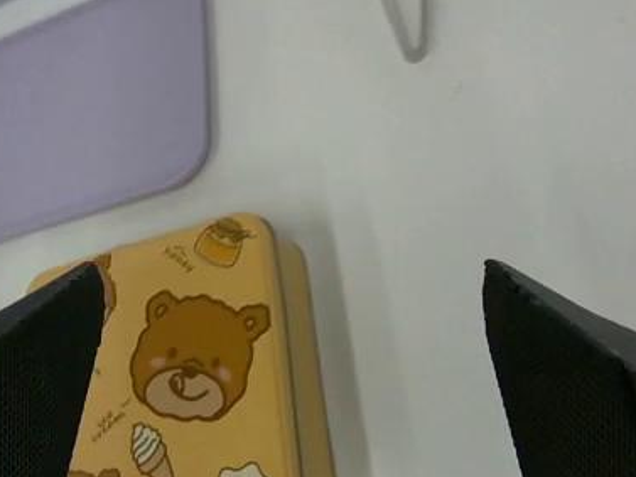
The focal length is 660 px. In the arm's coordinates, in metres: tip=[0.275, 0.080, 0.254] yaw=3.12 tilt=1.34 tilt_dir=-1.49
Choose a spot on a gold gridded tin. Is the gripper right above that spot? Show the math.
Gold gridded tin: pixel (204, 464)
Where the gripper would land: (479, 408)
Error right in the image ≈ -0.130 m
Error up in the image ≈ -0.027 m
Image right, in the arm's axes = (cos(yaw), sin(yaw)) = (cos(3.12), sin(3.12)) = (-1.000, 0.022)
Image up, in the arm's axes = (-sin(yaw), cos(yaw)) = (-0.022, -1.000)
Move = error right × image right + error up × image up = -0.130 × (-1.000, 0.022) + (-0.027) × (-0.022, -1.000) = (0.131, 0.024) m
Target = tip + move = (0.275, 0.080) + (0.131, 0.024) = (0.406, 0.104) m
Length of the move = √(0.131² + 0.024²) = 0.133 m
Lined up (within 0.02 m)? 0.133 ≥ 0.02, so no
